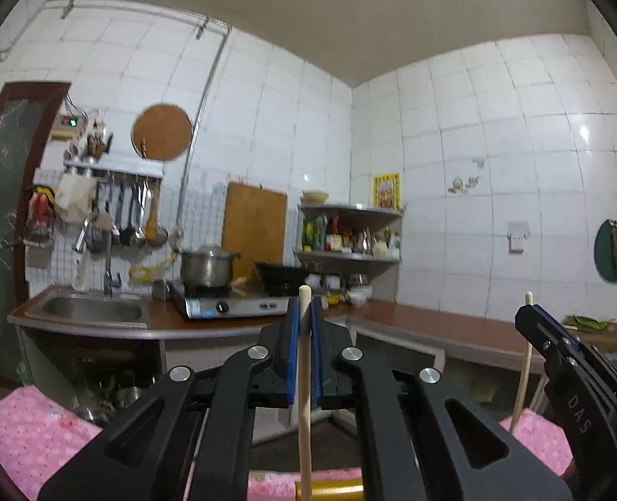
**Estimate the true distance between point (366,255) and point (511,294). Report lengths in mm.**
About 968 millimetres

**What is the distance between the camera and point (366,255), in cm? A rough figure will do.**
About 158 centimetres

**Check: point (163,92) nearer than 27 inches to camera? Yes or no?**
No

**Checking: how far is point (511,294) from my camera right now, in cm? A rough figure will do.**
About 106 centimetres

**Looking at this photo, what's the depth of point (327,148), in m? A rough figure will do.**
About 1.94 metres

